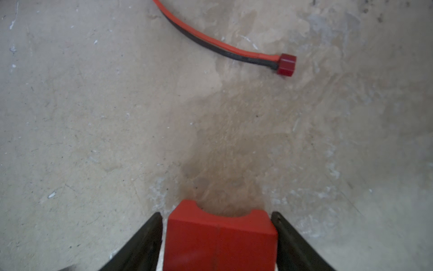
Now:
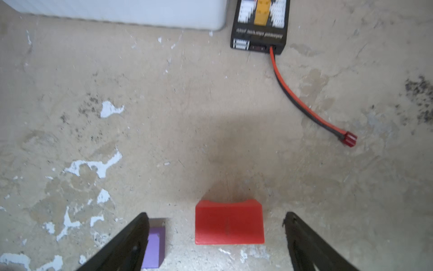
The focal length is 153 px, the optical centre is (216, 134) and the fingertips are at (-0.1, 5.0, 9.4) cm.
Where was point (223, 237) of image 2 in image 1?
out of view
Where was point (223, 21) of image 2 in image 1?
out of view
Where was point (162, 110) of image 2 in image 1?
[24, 124]
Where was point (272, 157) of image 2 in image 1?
[186, 134]
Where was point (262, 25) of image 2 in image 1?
out of view
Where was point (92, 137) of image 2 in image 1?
out of view
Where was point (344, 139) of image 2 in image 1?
[277, 67]
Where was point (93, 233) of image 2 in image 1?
out of view
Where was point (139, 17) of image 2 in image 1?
out of view
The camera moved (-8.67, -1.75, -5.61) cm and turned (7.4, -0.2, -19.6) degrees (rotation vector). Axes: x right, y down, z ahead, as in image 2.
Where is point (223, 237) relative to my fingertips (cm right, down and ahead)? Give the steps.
In image 1: out of view, so can't triangulate
Depth by eye ≈ 13.3 cm
Right of the camera ≈ 0.7 cm
Down from the camera ≈ 8.4 cm
From the fingertips = (right, down, depth) - fingertips = (0.7, 8.4, 13.3) - (-0.1, 5.0, 9.4) = (0.8, 3.4, 3.9) cm
Between the fingers? no
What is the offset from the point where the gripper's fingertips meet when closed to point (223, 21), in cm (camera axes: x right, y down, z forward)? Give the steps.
In image 1: out of view, so can't triangulate
Depth by eye ≈ 19.3 cm
Right of the camera ≈ 1.0 cm
Down from the camera ≈ -13.4 cm
From the fingertips = (right, down, depth) - fingertips = (1.0, -13.4, 19.3) - (-0.1, 5.0, 9.4) = (1.1, -18.4, 9.9) cm
Between the fingers? no
